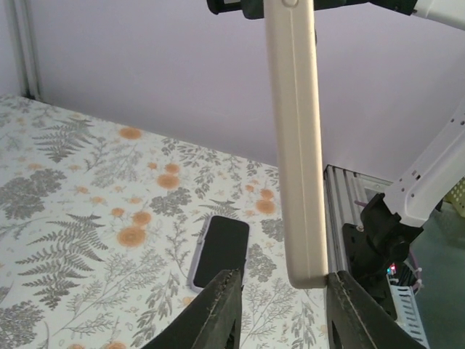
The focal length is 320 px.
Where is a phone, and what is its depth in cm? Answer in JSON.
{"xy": [220, 254], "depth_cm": 49.5}
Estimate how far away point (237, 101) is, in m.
0.731
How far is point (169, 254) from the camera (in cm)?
48.3
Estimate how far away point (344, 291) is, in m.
0.075
